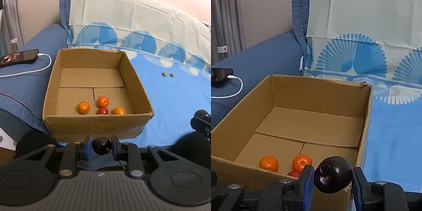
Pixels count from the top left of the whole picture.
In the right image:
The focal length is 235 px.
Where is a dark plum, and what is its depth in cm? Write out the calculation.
Pixel: (333, 174)
Edges: (333, 156), (333, 193)
Span in the image = 193 - 156 = 37 px
True span ≈ 2.3 cm
Depth = focal length · true span / span in the image = 235 · 2.3 / 37 = 14.6 cm
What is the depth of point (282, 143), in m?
0.55
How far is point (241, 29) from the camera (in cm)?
118.1
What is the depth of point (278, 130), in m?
0.58
